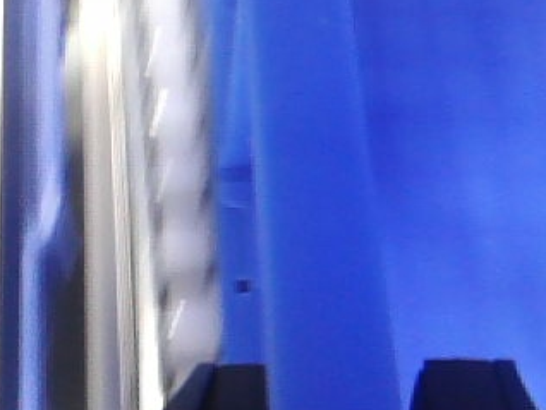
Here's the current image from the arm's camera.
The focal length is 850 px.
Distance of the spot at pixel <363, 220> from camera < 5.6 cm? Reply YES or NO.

NO

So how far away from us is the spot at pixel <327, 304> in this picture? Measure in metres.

It's roughly 0.105 m from the lens.

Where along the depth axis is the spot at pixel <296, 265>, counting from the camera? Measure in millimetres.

Close to 110 mm.

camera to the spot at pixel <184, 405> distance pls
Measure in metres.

Its depth is about 0.102 m.

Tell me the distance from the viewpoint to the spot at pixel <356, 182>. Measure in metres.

Roughly 0.117 m.

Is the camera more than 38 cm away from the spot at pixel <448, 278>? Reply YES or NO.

NO

